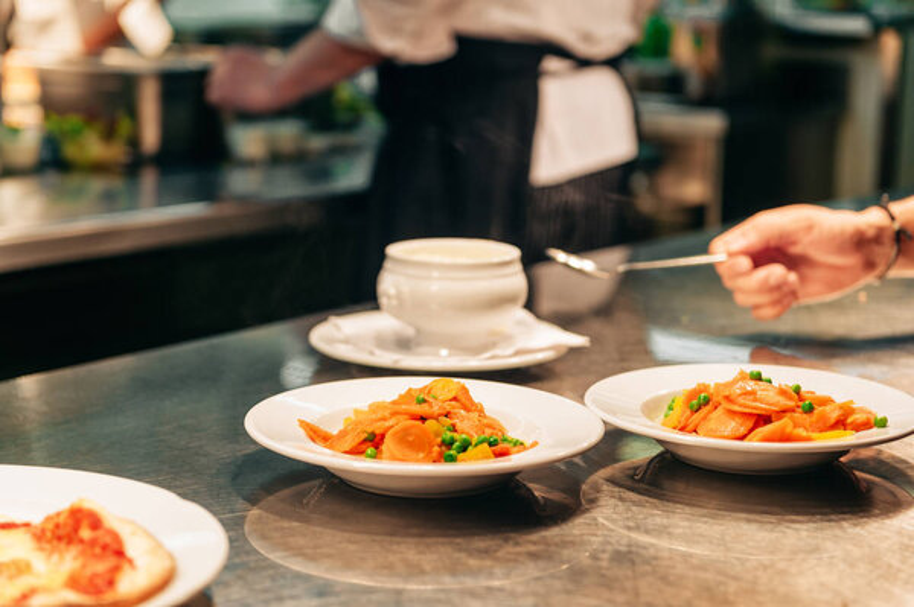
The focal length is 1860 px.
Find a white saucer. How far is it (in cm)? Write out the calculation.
Position in the image: (405, 356)
Endpoints: (308, 338), (585, 344)
Span in pixels = √((585 − 308)² + (344 − 338)²) = 277 px
Real span ≈ 22.4 cm
Depth = focal length × real span ÷ span in pixels = 1860 × 22.4 ÷ 277 = 150.4 cm
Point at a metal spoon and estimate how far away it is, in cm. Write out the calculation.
Position in the image: (629, 265)
Endpoints: (549, 256), (725, 259)
Span in pixels = √((725 − 549)² + (259 − 256)²) = 176 px
Real span ≈ 15.9 cm
Depth = focal length × real span ÷ span in pixels = 1860 × 15.9 ÷ 176 = 168.0 cm
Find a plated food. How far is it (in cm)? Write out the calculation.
Position in the image: (427, 479)
Endpoints: (247, 431), (600, 437)
Span in pixels = √((600 − 247)² + (437 − 431)²) = 353 px
Real span ≈ 23.6 cm
Depth = focal length × real span ÷ span in pixels = 1860 × 23.6 ÷ 353 = 124.4 cm
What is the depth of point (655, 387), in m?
1.348
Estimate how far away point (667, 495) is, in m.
1.236
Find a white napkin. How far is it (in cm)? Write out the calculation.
Position in the image: (401, 336)
Endpoints: (328, 321), (587, 340)
Span in pixels = √((587 − 328)² + (340 − 321)²) = 260 px
Real span ≈ 21.4 cm
Depth = focal length × real span ÷ span in pixels = 1860 × 21.4 ÷ 260 = 153.1 cm
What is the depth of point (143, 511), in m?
1.117
